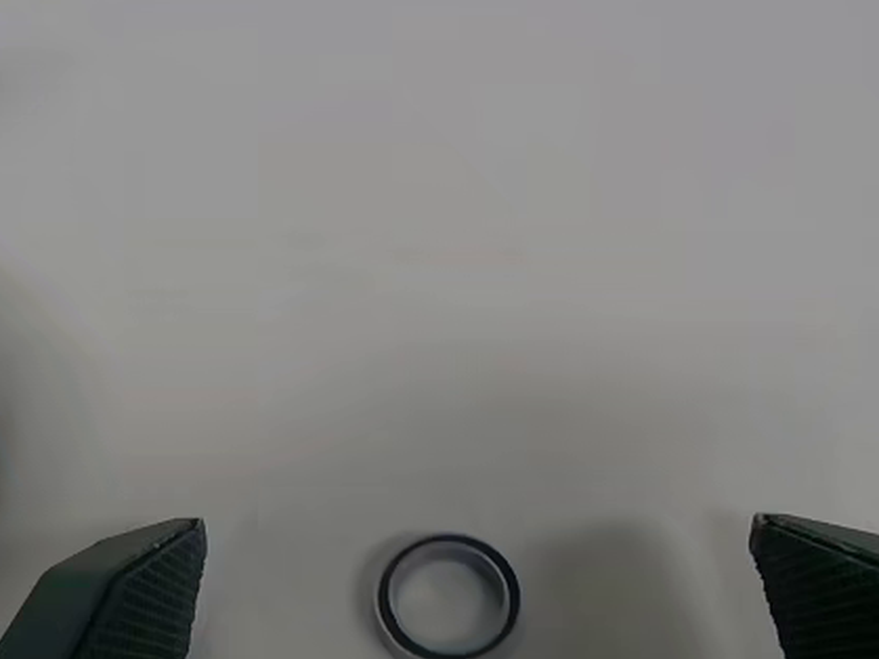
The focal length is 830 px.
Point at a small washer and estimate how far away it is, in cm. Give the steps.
Position in the image: (464, 548)
Edge pixels: (376, 604), (519, 604)
Apparent size = 519 − 376 = 143 px
Real size ≈ 1.8 cm
Depth = focal length × real size / apparent size = 830 × 1.8 / 143 = 10.4 cm
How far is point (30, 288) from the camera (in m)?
0.13
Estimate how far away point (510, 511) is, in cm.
11.3
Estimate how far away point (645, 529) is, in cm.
11.1
